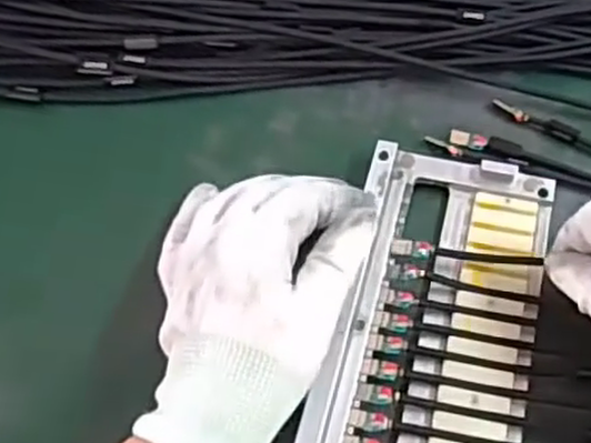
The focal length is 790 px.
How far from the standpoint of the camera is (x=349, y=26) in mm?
467

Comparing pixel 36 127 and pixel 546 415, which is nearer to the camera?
pixel 546 415

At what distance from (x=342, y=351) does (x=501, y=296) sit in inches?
3.25

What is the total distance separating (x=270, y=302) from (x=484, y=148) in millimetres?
165

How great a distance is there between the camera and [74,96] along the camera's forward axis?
480 millimetres

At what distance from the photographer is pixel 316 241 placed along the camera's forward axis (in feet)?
1.241

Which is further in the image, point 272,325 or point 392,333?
point 392,333

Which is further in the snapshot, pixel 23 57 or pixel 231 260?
pixel 23 57

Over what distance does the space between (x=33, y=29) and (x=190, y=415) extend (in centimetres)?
25.5

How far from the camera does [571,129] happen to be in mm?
431

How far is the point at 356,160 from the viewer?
0.447 m

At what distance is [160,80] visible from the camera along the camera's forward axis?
18.94 inches

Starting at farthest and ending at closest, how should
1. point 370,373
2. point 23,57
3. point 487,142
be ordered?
point 23,57 → point 487,142 → point 370,373

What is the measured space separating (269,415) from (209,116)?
0.194 metres

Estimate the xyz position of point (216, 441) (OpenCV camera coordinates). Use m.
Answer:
(-0.028, 0.085, 0.335)

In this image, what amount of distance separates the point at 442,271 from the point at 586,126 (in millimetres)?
125

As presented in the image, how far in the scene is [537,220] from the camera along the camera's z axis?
40.9cm

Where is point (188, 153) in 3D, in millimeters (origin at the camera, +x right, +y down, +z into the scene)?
(-57, -39, 459)

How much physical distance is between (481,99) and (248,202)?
0.154 m

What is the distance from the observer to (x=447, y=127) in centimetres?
44.7

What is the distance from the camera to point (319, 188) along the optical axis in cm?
38.7

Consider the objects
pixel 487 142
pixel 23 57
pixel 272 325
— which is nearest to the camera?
pixel 272 325

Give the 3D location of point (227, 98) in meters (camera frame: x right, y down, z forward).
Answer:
(-0.038, -0.072, 0.473)
